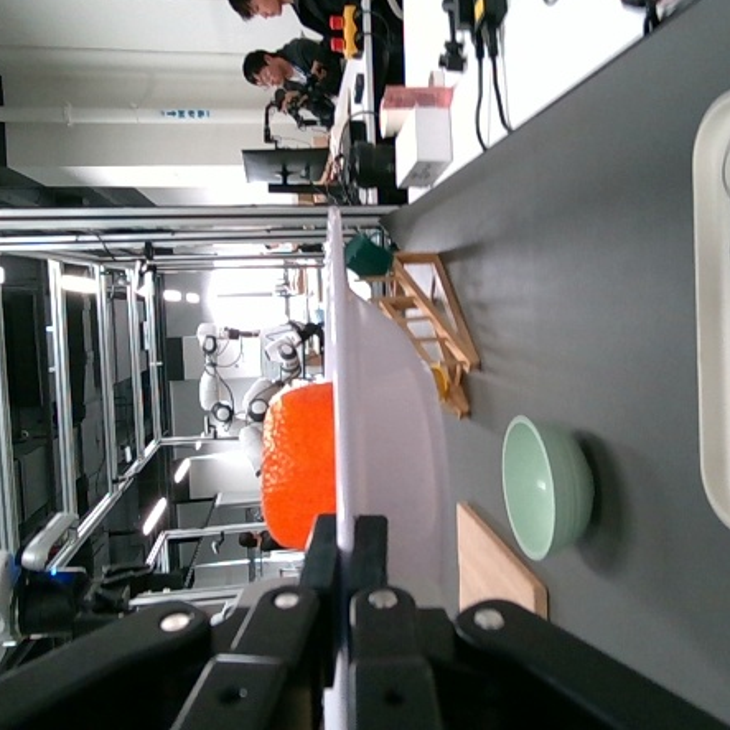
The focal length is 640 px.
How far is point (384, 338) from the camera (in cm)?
19.5
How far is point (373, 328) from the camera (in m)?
0.194
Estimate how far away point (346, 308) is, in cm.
19.0
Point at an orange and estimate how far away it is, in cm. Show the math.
Location: (300, 424)
Edges: (298, 388), (298, 547)
Apparent size = 547 - 388 = 159 px
Actual size ≈ 5.4 cm
Depth = focal length · actual size / apparent size = 640 · 5.4 / 159 = 21.7 cm
